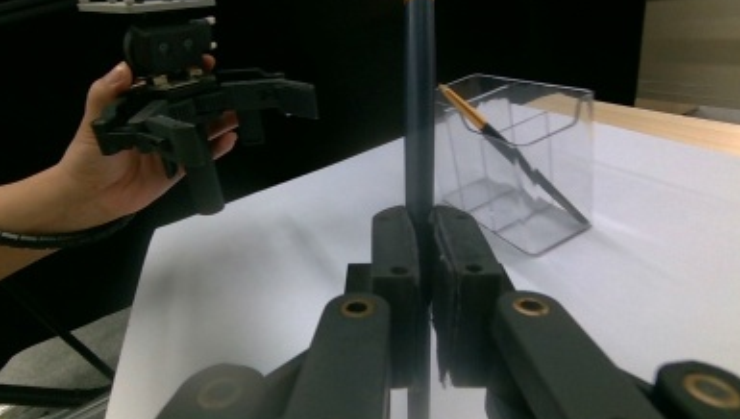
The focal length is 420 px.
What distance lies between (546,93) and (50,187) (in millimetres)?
364

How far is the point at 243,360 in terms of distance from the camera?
27.8 cm

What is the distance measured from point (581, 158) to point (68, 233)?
1.246ft

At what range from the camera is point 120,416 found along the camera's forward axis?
0.265 m

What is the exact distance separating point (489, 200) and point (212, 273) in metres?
0.256

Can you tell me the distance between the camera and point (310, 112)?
1.002 ft

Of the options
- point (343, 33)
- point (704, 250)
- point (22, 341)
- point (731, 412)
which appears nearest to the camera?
point (731, 412)

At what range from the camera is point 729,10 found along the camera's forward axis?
1.135 m

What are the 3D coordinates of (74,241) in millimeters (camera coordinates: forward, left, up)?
(329, 229, -25)

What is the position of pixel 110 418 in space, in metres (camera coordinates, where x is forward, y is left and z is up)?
(0.265, 0.163, -0.132)

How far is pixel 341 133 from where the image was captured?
2.964 ft

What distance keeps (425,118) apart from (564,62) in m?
1.108

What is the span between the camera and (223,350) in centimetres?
29.0

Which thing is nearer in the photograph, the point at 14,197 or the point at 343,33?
the point at 14,197

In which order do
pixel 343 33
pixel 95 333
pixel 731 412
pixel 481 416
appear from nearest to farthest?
pixel 731 412
pixel 481 416
pixel 343 33
pixel 95 333

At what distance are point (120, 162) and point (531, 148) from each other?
0.287 meters

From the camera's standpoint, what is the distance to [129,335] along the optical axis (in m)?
0.338

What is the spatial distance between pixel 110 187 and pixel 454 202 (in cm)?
27.4

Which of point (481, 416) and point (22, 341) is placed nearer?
point (481, 416)

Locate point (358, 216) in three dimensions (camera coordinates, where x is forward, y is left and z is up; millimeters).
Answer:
(410, 11, -7)

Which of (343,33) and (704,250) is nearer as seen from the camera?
(704,250)

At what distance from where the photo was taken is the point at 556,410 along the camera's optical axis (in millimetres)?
47

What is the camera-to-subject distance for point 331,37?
2.710 feet
